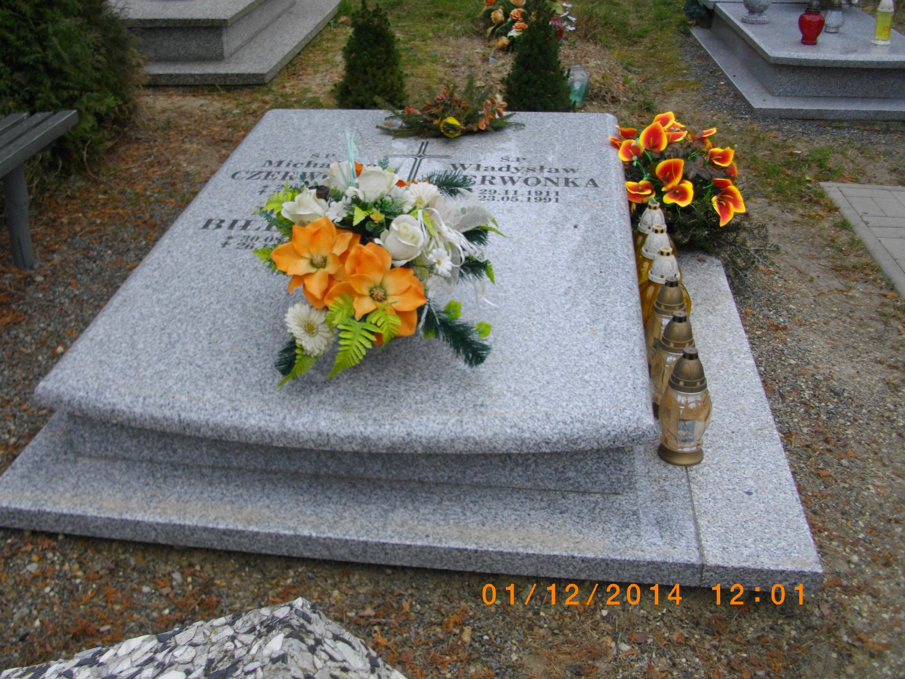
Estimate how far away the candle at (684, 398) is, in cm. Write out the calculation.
Edges: (696, 349), (675, 464)
Real size ≈ 26.0 cm
Size in pixels = √((696 - 675)² + (464 - 349)²) = 117 px
Focal length ≈ 970 px
Distance = focal length × real size / size in pixels = 970 × 26.0 / 117 = 215.6 cm
